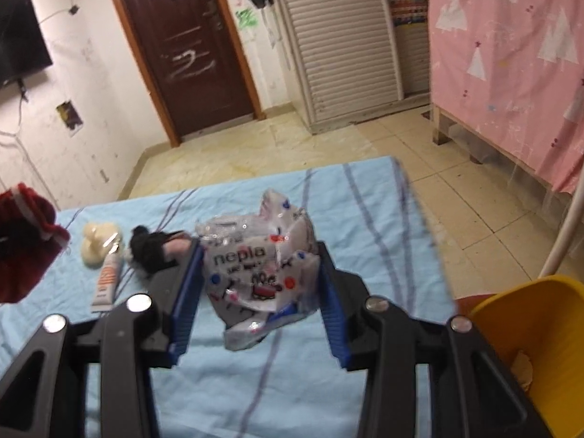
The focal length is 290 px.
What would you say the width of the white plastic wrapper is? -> About 4.3 centimetres.
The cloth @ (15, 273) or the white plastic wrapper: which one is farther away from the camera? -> the cloth
